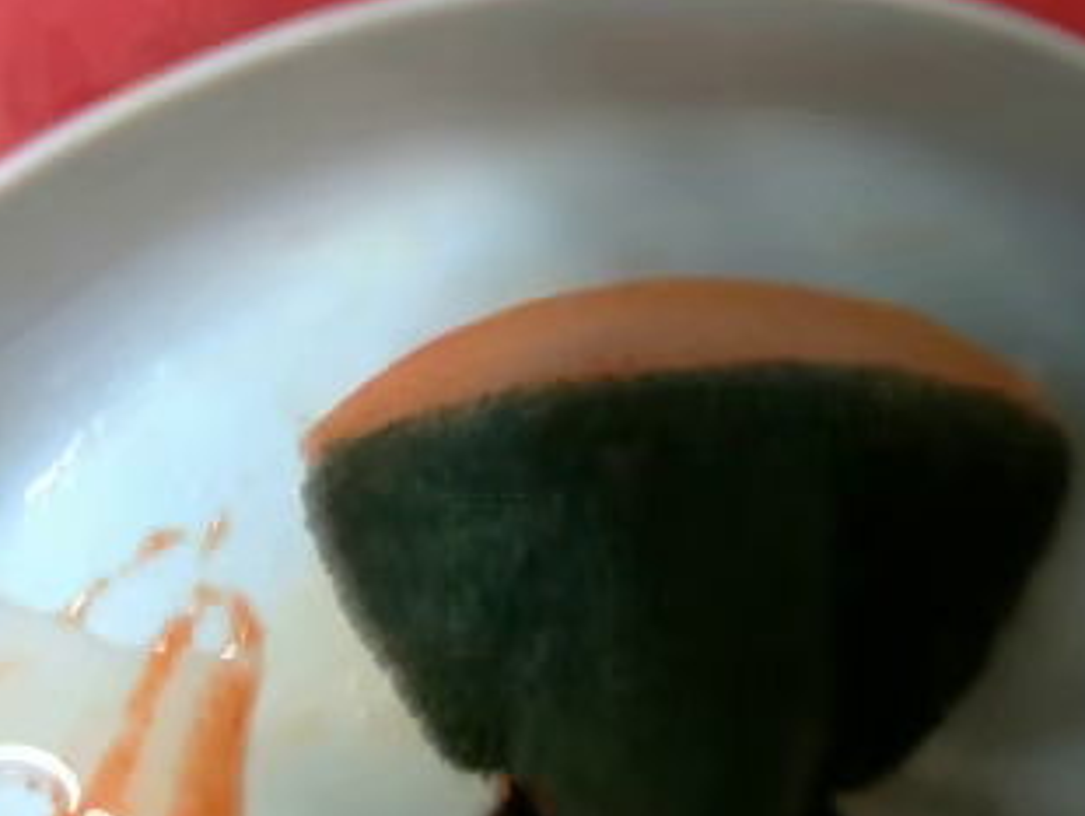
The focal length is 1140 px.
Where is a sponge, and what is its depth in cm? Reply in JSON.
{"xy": [687, 499], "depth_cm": 9.6}
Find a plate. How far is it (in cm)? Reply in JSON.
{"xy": [516, 134], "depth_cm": 9.5}
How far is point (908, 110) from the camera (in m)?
0.100
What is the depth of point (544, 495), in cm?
9.5
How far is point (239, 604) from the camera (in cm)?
9.8
